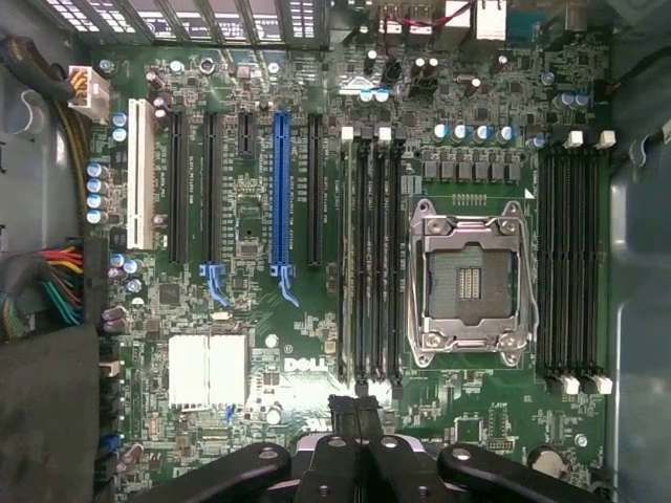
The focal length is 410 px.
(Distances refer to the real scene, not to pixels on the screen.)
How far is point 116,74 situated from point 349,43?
145 millimetres

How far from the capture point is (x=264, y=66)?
255 millimetres

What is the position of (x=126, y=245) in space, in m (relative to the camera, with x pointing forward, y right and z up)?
(0.249, -0.126, 0.006)

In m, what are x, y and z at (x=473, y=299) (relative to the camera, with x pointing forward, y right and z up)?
(0.258, 0.087, -0.027)

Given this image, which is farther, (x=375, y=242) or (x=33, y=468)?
(x=375, y=242)

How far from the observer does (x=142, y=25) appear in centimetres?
23.2

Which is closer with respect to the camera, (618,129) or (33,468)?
(33,468)

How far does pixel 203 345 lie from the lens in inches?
9.71

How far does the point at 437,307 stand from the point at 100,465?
0.222 meters

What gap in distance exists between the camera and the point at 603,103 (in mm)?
265

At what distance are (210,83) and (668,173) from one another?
0.885ft

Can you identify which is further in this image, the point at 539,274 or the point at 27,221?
the point at 539,274

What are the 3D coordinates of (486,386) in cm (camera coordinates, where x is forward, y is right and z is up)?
(26.2, 9.7, -8.3)

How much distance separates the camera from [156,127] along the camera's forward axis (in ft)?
0.825

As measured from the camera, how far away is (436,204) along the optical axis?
260 mm

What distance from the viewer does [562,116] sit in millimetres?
264

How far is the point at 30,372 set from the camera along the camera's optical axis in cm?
17.5

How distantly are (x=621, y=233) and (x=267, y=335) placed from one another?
23.2 cm

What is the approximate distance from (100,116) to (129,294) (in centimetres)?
10.8

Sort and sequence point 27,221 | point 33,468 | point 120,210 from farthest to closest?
point 120,210 → point 27,221 → point 33,468

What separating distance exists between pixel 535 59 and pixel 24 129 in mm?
296

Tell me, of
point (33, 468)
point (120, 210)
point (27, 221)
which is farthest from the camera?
point (120, 210)

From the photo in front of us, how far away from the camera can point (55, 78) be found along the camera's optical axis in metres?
0.208
